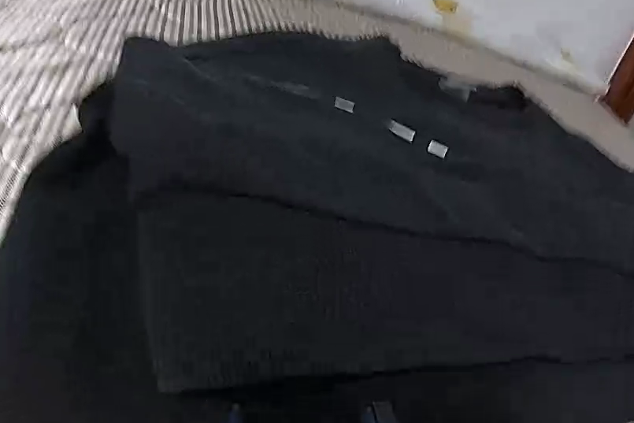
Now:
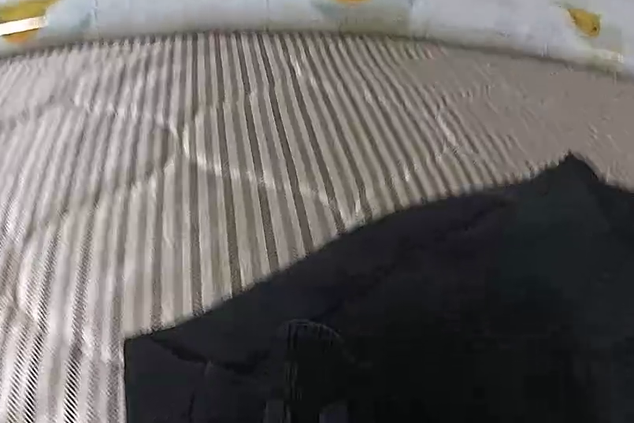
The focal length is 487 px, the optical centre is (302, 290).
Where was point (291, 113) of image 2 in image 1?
[222, 10]
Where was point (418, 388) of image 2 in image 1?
[255, 72]
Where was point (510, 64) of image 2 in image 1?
[376, 19]
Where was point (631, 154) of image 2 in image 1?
[446, 67]
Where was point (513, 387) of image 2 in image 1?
[305, 86]
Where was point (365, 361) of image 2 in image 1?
[232, 60]
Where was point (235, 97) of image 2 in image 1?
[193, 0]
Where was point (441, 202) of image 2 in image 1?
[288, 32]
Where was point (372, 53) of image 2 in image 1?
out of view
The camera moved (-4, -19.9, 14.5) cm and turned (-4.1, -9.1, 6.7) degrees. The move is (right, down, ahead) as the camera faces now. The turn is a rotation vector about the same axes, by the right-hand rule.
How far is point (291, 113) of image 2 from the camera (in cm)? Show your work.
In image 1: (222, 10)
Lens distortion: too large to triangulate
Estimated depth: about 26.0 cm
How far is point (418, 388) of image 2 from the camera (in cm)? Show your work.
In image 1: (255, 72)
Lens distortion: too large to triangulate
Estimated depth: about 15.1 cm
